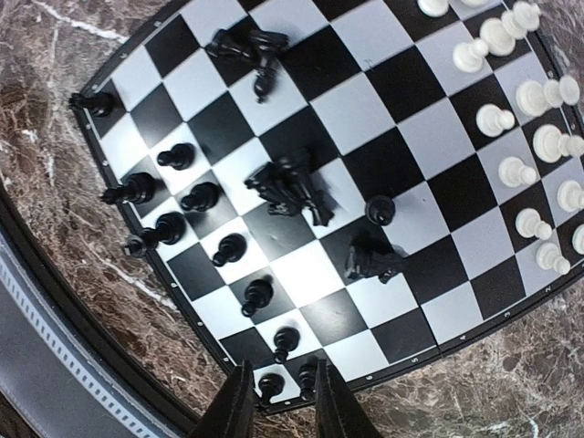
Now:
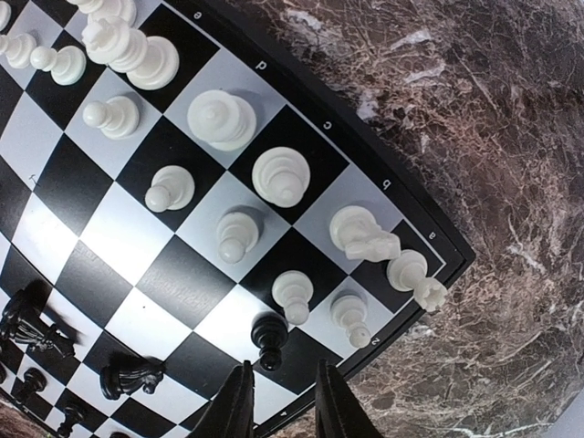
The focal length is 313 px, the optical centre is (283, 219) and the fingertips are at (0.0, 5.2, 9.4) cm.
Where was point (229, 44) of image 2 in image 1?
[538, 53]
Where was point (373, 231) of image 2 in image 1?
out of view
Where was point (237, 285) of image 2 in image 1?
[497, 207]
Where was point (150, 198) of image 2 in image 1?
[485, 117]
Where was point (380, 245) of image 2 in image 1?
out of view
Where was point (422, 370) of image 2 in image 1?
[546, 341]
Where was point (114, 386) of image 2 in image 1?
[364, 266]
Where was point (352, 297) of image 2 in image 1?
[553, 245]
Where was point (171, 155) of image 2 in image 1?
[492, 99]
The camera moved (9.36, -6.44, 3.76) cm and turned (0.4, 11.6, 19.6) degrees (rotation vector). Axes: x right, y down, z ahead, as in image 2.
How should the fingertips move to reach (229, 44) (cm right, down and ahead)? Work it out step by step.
Match in image 1: (538, 53)
Lens distortion: too large to triangulate
Estimated depth ≈ 9.8 cm
Right of the camera ≈ -1.9 cm
Down from the camera ≈ -6.2 cm
Offset = (right, down, depth) − fingertips = (-1.9, -6.2, 9.8) − (0.0, 5.2, 9.4) = (-1.9, -11.4, 0.4) cm
If I closed now, would that point be between the fingertips? no
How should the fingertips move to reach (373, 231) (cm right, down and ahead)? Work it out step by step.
Match in image 1: out of view, so can't triangulate
Estimated depth ≈ 10.1 cm
Right of the camera = (x − centre x) × depth ÷ focal length = (373 − 283) × 10.1 ÷ 313 = 2.9 cm
Down from the camera = (y − centre y) × depth ÷ focal length = (231 − 219) × 10.1 ÷ 313 = 0.4 cm
Offset = (right, down, depth) − fingertips = (2.9, 0.4, 10.1) − (0.0, 5.2, 9.4) = (2.9, -4.8, 0.7) cm
If I closed now, would that point be between the fingertips? no
